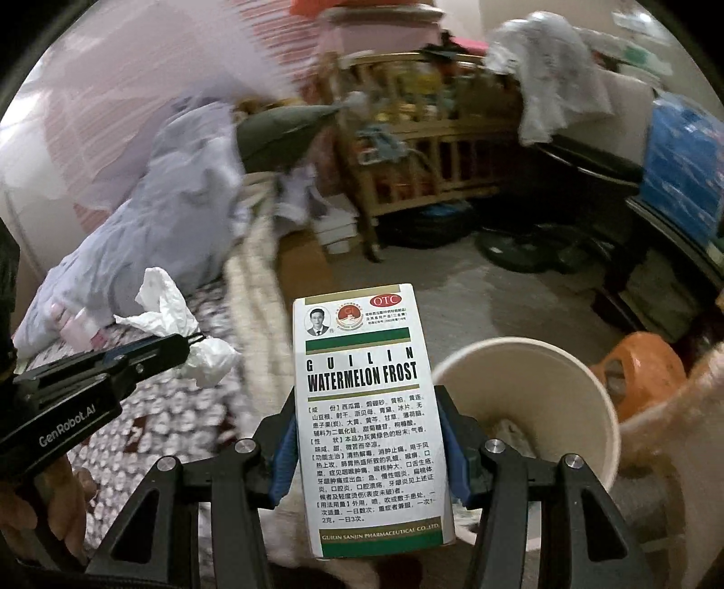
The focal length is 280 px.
Query: Say which is more distant from the camera: point (278,288) or point (199,445).
Result: Point (278,288)
Query: How far back is point (367,99) relative to point (142,296), as seen by the camera? In centimeters, please. Round it.
Result: 54 cm
Query: Roughly how much farther back than point (319,300) is point (458,529)? In centimeters, please. Round it.
Result: 8 cm
